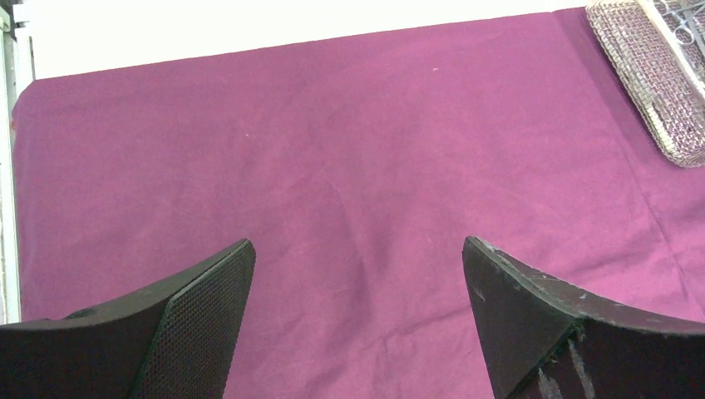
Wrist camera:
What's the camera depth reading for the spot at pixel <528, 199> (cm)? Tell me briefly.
I'd say 35.5 cm.
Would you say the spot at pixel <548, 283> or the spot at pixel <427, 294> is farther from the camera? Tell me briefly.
The spot at pixel <427, 294> is the farther one.
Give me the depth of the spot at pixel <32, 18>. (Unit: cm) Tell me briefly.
The camera is 34.0 cm from the spot at pixel <32, 18>.
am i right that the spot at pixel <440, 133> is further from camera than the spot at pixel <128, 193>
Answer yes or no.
yes
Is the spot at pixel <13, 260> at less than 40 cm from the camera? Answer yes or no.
yes
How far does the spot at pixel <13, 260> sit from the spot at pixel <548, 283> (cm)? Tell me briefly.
roughly 37.5 cm
